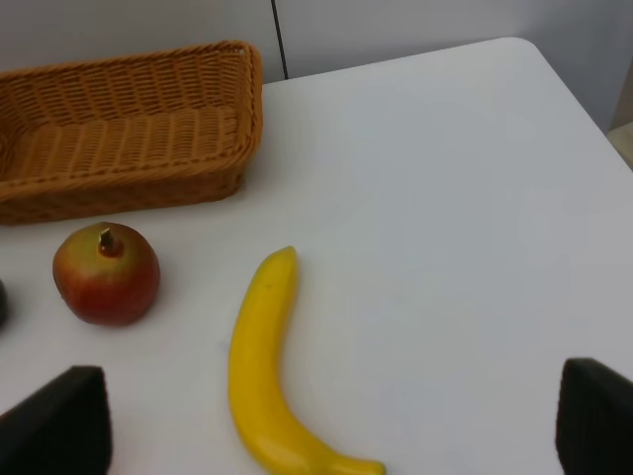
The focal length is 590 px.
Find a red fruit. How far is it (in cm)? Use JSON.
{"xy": [106, 271], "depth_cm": 41.1}
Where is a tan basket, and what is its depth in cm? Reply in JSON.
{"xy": [156, 129], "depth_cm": 62.1}
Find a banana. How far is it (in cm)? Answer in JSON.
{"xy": [273, 435], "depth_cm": 35.8}
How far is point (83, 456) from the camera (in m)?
0.11
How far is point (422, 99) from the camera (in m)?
0.60
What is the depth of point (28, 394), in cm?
42.6
